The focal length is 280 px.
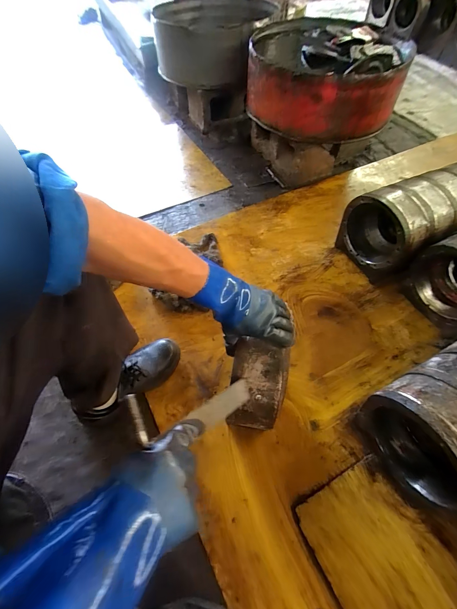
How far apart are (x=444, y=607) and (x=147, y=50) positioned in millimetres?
1841

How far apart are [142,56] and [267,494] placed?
5.298 ft

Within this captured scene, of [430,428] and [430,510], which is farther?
[430,510]

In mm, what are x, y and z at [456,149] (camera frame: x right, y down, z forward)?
(961, -654, 1201)

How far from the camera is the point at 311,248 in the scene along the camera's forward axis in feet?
3.10

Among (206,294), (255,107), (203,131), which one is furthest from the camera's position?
(203,131)

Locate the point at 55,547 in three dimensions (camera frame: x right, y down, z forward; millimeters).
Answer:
(-138, 193, 227)

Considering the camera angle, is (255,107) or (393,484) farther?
(255,107)

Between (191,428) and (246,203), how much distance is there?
2.924 ft

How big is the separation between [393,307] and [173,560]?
81.0 centimetres

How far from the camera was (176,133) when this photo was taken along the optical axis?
1226 mm

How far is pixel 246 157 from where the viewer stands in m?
1.16

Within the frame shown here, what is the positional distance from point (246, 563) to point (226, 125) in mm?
1392

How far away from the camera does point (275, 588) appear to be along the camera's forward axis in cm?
51.1

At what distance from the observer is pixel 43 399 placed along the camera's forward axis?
2.240ft

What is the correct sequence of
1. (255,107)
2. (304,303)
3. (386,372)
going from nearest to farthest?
(386,372) < (304,303) < (255,107)

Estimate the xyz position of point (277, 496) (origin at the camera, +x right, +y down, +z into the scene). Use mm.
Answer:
(103, 399, 592)

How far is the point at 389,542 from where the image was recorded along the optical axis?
1.793 feet

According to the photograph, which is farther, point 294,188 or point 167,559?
point 294,188

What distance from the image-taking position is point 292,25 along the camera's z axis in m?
0.96

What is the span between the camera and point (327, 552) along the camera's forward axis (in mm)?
535

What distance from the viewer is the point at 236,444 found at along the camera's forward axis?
64.8 cm

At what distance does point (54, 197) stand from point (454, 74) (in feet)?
7.23
